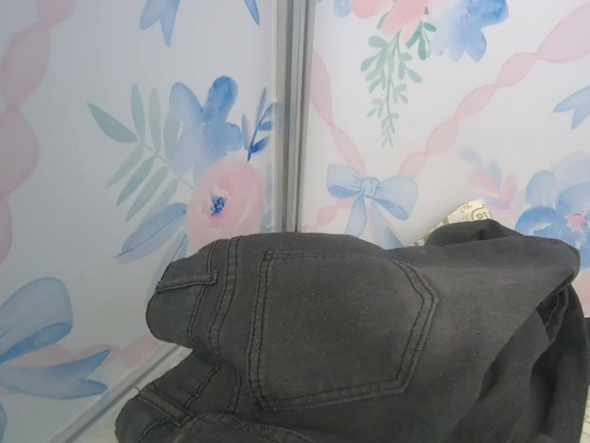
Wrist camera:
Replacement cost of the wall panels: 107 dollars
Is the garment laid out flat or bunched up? The garment is bunched up and creased.
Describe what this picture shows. A pair of dark grey trousers lies crumpled in front of pale panels decorated with pink and blue flowers, ribbons and bows.
Is it more than 100 millimeters from the camera to the spot at pixel (244, 297)? Answer yes or no. Yes.
ok so the spot at pixel (537, 394) and the spot at pixel (154, 250), which one is further away from the camera in this shot The spot at pixel (154, 250).
What depth does the camera see the spot at pixel (451, 304) at? About 206 millimeters.
In this picture, how far from the camera is the dark grey garment seen at (342, 323)? About 233 millimeters.
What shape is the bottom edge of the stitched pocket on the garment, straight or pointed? The pocket's bottom edge comes to a point.
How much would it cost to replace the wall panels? Replacing the wall panels would cost 107 dollars.
